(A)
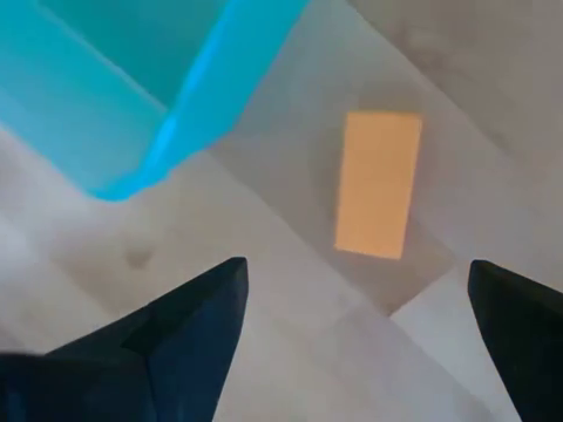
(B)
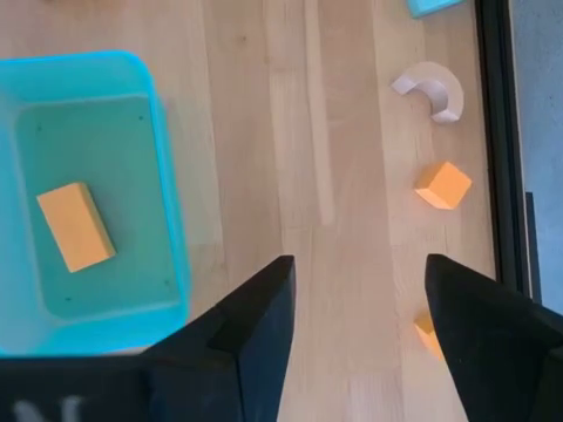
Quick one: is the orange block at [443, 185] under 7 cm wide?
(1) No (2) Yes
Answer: (2) Yes
